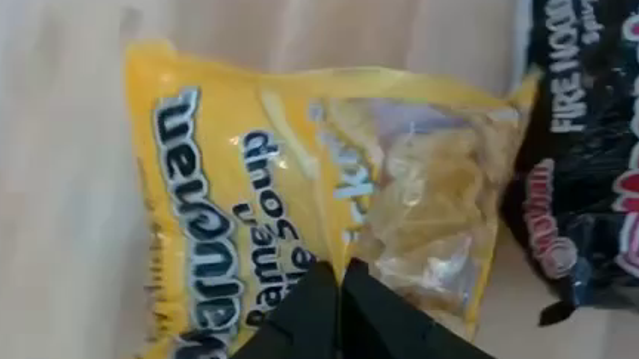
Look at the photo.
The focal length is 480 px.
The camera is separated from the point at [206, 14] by 0.162 metres.
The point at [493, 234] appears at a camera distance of 0.122 metres.
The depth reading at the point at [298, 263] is 0.109 metres.
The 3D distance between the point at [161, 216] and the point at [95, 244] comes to 0.054 metres.
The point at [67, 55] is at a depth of 0.157 metres.
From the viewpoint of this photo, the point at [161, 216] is 0.115 metres away.
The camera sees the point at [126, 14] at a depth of 0.159 metres.
